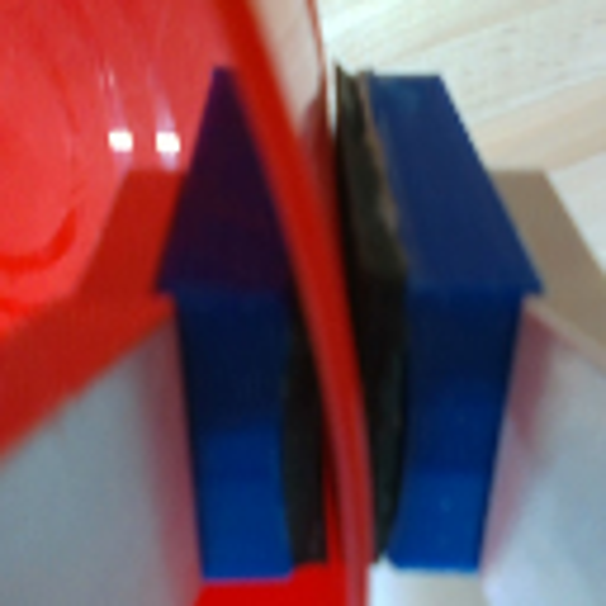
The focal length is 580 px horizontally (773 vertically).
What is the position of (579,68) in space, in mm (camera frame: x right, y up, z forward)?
(138, 87, 296)

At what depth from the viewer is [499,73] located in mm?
291

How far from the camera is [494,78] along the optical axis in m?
0.29

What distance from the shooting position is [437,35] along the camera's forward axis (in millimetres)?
278

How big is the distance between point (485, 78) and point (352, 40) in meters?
0.07

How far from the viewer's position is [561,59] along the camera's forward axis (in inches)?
11.51

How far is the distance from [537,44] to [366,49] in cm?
8.5

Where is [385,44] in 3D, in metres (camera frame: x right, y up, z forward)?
(0.039, 0.090, 0.276)

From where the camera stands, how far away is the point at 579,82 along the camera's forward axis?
0.30 metres

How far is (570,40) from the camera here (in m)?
0.29

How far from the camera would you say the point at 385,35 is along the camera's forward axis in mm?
274

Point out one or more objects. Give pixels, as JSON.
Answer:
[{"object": "orange-red bowl", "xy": [97, 215]}]

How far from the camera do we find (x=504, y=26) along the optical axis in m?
0.28
